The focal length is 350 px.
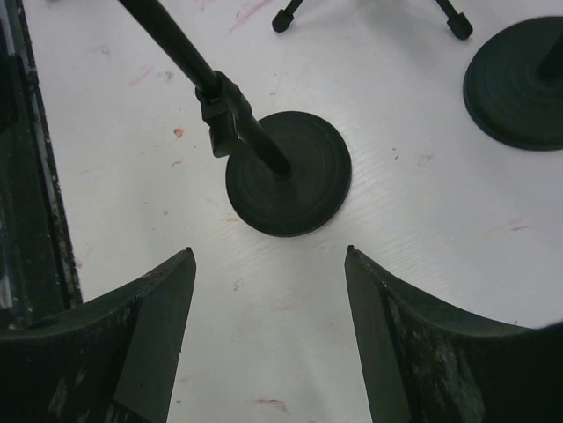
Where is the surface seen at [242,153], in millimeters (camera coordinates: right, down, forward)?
(-39, -55, 322)

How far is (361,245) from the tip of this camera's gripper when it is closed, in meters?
0.153

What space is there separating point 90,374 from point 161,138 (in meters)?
0.331

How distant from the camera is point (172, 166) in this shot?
355 millimetres

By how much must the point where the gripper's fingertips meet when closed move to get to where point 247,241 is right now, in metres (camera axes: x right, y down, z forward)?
(-0.027, 0.006, 0.165)

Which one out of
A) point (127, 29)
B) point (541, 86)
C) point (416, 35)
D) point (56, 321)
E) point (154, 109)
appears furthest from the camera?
point (127, 29)

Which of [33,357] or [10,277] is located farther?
[10,277]

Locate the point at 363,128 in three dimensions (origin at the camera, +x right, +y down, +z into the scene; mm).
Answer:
(71, -76, 307)

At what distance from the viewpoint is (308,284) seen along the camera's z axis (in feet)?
0.953

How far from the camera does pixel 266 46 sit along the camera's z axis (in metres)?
0.356

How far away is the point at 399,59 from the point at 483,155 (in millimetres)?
115

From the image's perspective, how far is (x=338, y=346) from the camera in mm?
273

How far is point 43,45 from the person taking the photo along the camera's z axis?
1.499 feet

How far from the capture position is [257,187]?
309 millimetres

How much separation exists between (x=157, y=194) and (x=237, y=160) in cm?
9.6

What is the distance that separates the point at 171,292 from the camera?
118mm

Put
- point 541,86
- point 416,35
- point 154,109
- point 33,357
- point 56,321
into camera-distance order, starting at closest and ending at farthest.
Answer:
point 33,357, point 56,321, point 541,86, point 416,35, point 154,109

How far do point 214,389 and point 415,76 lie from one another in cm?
32.4

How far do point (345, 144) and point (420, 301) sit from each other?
0.749 ft

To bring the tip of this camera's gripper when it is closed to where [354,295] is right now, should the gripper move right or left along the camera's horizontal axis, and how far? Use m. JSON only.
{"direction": "right", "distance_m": 0.033}

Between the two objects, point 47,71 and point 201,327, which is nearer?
point 201,327

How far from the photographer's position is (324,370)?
0.892 ft

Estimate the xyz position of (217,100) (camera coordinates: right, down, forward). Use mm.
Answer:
(-34, -58, 175)

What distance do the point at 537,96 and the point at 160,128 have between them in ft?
1.127

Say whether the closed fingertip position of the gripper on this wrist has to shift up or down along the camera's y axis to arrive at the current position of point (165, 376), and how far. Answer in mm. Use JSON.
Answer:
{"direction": "down", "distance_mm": 33}

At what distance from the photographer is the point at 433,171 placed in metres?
0.282

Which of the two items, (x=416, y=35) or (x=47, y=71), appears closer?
(x=416, y=35)
